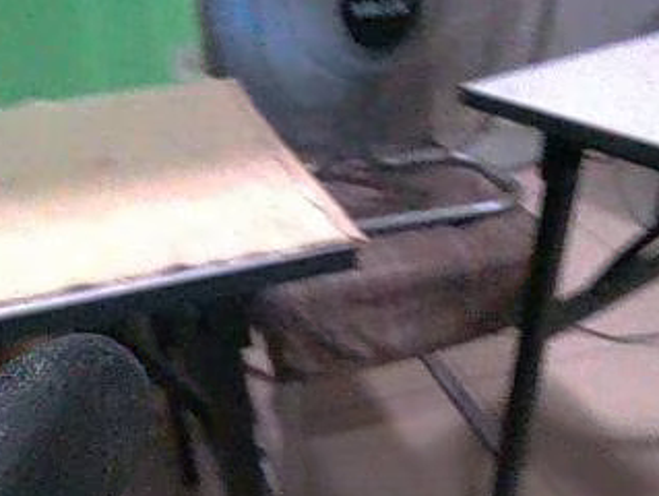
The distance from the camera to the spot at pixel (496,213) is 1090 mm.
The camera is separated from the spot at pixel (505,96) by 656 mm.
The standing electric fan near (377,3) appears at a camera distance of 987 mm.
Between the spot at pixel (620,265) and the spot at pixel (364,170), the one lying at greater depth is the spot at pixel (364,170).
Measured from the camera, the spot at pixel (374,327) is 970 mm away.
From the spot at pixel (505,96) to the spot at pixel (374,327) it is 386 mm.
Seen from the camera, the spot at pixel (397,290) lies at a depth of 969 mm.
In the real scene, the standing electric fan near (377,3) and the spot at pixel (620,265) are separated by 405 mm, point to point.
